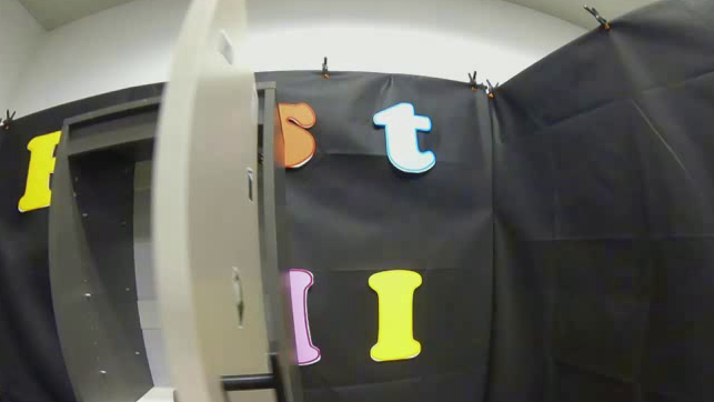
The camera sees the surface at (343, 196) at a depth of 106.1 cm.
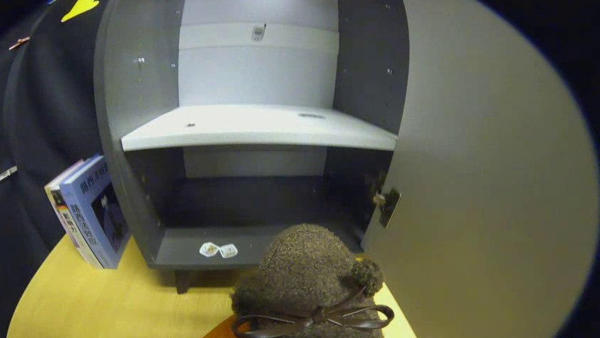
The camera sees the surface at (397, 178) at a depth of 28.6 cm.
